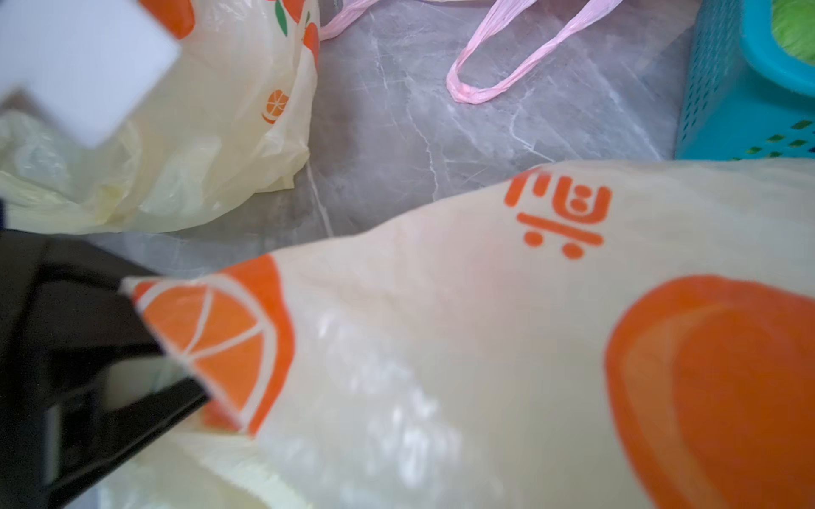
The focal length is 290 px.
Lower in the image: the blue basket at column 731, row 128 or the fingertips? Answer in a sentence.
In the image, the fingertips appear lower than the blue basket at column 731, row 128.

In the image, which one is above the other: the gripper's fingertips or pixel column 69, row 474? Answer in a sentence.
In the image, the gripper's fingertips are above pixel column 69, row 474.

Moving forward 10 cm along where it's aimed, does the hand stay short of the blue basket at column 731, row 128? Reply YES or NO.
YES

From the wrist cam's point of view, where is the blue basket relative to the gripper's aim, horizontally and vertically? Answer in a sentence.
The sideways and vertical offset from the gripper's axis to the blue basket is 20.7 cm right and 7.4 cm up.

